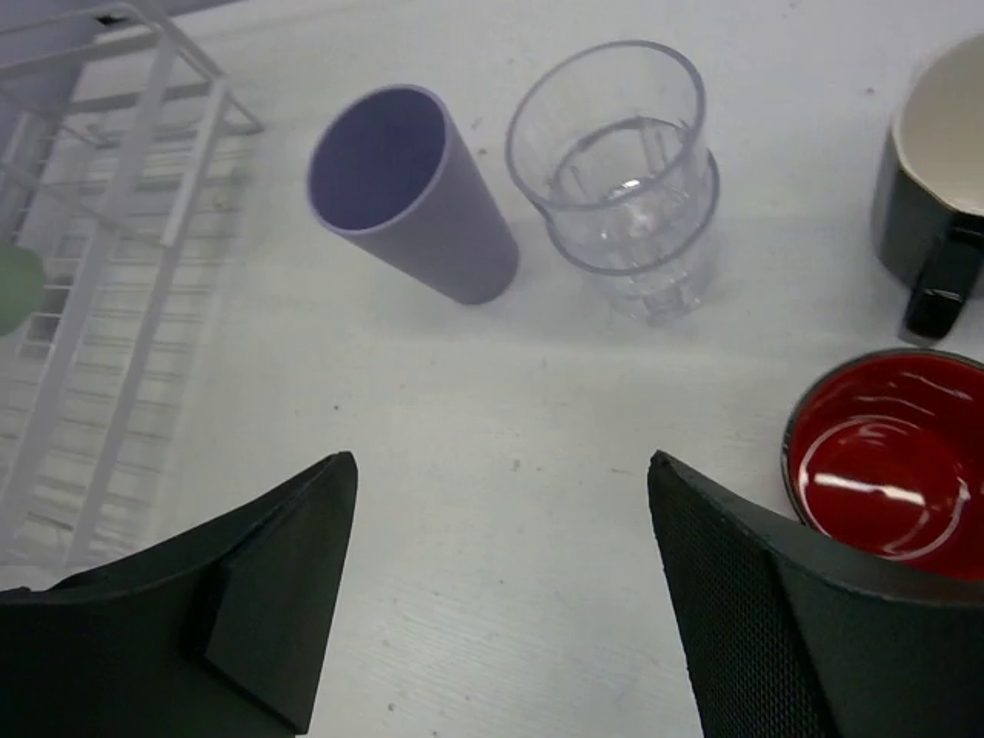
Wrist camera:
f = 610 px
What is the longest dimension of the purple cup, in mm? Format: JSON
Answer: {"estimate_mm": 130}
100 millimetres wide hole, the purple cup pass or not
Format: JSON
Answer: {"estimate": true}
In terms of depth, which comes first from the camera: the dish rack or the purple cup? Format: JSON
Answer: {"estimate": "purple cup"}
